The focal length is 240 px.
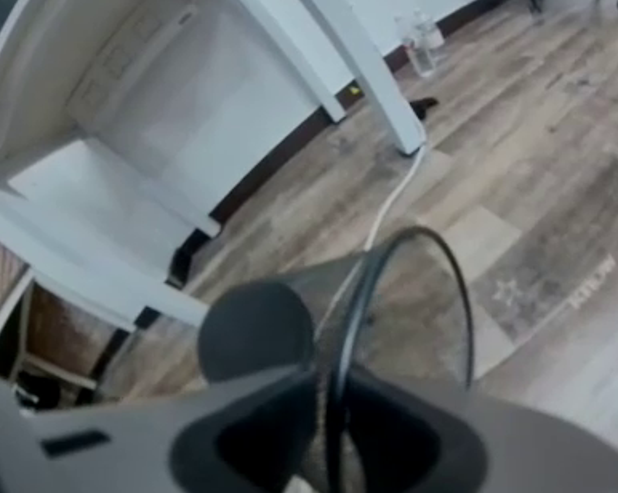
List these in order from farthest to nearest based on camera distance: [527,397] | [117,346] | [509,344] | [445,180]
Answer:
[117,346] → [445,180] → [509,344] → [527,397]

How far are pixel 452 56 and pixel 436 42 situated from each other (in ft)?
0.260

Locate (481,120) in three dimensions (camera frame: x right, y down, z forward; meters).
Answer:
(0.365, -0.275, 0.410)

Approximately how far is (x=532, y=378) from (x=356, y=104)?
3.338 ft

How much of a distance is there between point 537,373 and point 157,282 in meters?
0.780

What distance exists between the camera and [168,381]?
687 mm

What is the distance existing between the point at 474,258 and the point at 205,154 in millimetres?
973

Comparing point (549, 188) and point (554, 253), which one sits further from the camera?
point (549, 188)

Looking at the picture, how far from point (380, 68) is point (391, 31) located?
0.689 m

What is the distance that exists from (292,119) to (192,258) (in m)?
0.800

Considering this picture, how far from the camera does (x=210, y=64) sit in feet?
2.375

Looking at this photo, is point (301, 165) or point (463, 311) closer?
point (463, 311)

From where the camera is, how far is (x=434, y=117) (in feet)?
1.706

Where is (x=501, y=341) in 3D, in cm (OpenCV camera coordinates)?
(22.0, 11.1, 21.6)

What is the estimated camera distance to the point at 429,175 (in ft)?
1.420

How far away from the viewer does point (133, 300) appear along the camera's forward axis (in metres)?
1.019

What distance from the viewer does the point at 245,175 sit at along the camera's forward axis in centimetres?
99.7

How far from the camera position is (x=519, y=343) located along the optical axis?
0.202 metres

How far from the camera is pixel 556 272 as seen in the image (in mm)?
204

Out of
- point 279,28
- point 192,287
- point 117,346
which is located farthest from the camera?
point 117,346

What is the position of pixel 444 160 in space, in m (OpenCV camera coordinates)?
(0.269, -0.175, 0.426)

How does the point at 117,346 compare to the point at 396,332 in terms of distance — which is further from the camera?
the point at 117,346

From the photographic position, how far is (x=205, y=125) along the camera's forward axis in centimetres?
84.5
